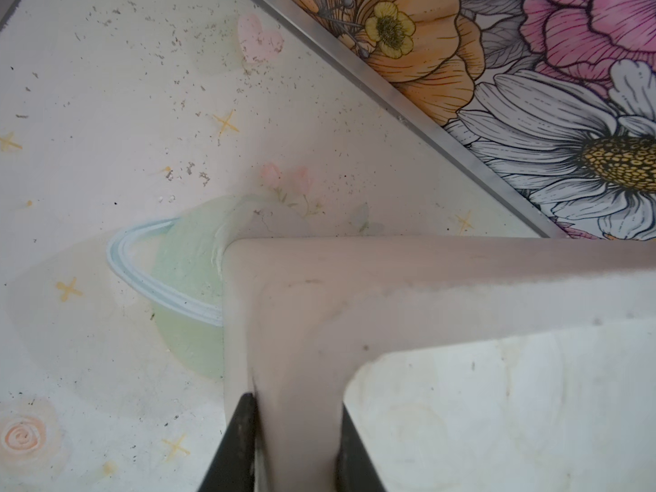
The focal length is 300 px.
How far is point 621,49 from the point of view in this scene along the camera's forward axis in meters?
0.254

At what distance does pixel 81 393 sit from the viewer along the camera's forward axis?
27.0 centimetres

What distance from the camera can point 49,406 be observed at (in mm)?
261

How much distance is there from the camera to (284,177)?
1.094ft

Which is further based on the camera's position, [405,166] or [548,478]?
[405,166]

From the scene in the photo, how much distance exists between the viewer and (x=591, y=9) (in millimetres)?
238

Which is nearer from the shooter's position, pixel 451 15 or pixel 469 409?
pixel 469 409

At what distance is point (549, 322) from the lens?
8.2cm

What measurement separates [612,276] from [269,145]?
0.299 m

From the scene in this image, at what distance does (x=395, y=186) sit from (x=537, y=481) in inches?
11.24

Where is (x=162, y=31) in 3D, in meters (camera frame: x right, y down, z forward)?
(-0.166, -0.201, 0.283)

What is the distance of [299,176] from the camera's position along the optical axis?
1.115ft

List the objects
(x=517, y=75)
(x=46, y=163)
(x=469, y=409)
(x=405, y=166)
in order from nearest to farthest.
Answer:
(x=469, y=409)
(x=46, y=163)
(x=517, y=75)
(x=405, y=166)

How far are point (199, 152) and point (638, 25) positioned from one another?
36.1cm

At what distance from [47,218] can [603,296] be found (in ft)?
1.221

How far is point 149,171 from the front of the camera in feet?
0.930

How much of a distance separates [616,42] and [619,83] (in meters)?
0.039

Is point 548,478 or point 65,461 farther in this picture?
point 65,461

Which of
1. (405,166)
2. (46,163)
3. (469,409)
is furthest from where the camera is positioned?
(405,166)

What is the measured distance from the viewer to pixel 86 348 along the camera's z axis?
0.270 meters

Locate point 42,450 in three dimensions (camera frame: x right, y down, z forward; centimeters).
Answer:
(-27.0, 18.2, 26.1)

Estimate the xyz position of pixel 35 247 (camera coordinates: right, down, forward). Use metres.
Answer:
(-0.270, 0.002, 0.251)

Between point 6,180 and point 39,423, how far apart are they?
214mm
